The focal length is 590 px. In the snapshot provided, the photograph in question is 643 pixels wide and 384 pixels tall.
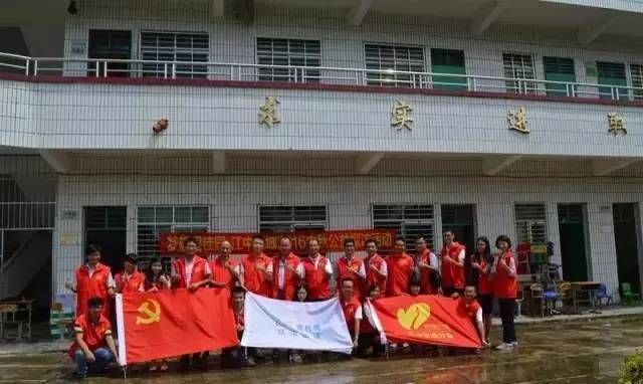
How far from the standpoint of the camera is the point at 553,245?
40.5 ft

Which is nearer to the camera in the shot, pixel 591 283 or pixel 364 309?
pixel 364 309

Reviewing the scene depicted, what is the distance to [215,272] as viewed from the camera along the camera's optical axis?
299 inches

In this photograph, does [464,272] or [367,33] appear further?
[367,33]

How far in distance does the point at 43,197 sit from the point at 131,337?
5.63 metres

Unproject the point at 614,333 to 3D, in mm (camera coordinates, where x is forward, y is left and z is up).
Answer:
(9562, -4764, -2296)

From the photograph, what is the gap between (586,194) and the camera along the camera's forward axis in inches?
512

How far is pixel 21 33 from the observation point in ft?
43.4

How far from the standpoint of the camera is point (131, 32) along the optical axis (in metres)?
11.3

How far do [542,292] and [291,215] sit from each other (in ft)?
16.5

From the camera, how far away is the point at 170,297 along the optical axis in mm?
7215

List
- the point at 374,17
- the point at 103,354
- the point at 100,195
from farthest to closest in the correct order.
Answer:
the point at 374,17 → the point at 100,195 → the point at 103,354

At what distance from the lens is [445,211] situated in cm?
1219

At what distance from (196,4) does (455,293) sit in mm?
7437

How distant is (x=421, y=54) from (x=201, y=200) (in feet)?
18.6

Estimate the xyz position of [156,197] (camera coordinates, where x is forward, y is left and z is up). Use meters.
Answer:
(10.67, 3.00, -0.10)

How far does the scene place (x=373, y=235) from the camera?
33.2ft

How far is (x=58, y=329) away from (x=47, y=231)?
3897mm

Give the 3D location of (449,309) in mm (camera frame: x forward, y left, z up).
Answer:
(7918, -1725, -1576)

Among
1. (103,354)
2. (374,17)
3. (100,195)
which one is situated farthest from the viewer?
(374,17)

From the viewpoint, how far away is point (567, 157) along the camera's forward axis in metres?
12.0

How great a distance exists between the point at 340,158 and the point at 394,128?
1.39 m

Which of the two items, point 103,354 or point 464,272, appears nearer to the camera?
point 103,354
